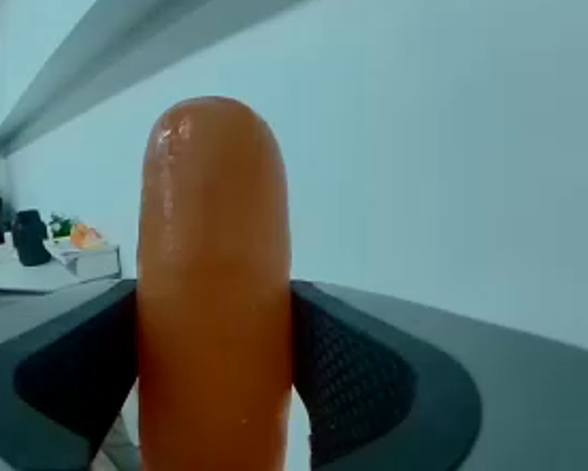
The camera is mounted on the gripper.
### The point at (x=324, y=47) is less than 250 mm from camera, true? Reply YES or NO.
NO

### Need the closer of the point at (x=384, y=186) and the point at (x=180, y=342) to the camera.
The point at (x=180, y=342)

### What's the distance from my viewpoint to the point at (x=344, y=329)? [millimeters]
97 mm

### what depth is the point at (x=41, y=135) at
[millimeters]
1353 mm

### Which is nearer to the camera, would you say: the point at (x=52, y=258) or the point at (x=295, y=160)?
The point at (x=295, y=160)

